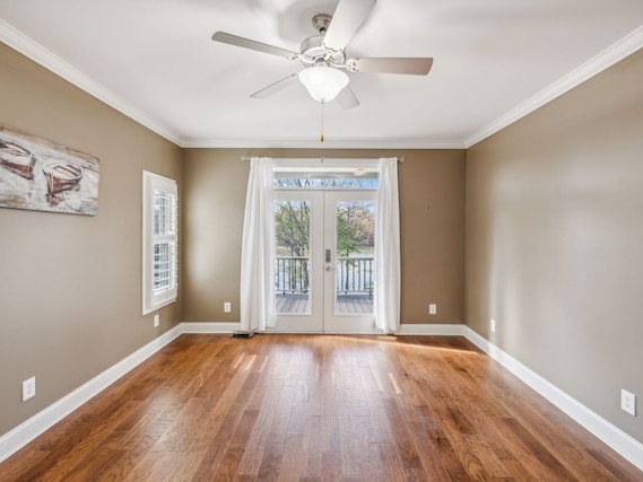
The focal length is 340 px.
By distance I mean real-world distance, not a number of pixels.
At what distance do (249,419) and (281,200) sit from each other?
9.37 ft

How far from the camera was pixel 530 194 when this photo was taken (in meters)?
3.08

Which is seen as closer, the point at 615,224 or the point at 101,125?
the point at 615,224

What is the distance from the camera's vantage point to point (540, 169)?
2946mm

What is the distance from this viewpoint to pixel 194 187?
179 inches

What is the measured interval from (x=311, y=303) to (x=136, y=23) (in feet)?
11.7

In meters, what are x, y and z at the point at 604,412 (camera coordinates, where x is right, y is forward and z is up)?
(1.93, 2.27, -1.17)

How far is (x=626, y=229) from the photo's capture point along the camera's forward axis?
2.10 metres

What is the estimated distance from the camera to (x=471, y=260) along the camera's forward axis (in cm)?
430

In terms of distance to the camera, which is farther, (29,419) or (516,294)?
(516,294)

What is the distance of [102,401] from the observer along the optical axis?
9.01ft

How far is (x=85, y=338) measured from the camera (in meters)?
2.73

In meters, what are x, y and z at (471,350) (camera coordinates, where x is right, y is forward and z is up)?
(1.78, 3.96, -1.29)

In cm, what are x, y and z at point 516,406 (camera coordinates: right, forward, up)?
(156, 268, -133)

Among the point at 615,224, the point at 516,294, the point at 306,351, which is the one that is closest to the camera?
the point at 615,224

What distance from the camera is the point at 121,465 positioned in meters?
2.00

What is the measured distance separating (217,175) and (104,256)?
1.95 m

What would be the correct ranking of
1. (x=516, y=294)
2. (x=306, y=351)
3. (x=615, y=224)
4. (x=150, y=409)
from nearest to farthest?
(x=615, y=224)
(x=150, y=409)
(x=516, y=294)
(x=306, y=351)

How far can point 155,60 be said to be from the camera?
2.39 meters

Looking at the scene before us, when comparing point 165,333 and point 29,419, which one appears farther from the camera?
point 165,333

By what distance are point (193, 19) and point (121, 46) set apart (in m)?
0.66

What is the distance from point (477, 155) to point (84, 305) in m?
4.41

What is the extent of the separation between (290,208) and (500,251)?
2627 mm
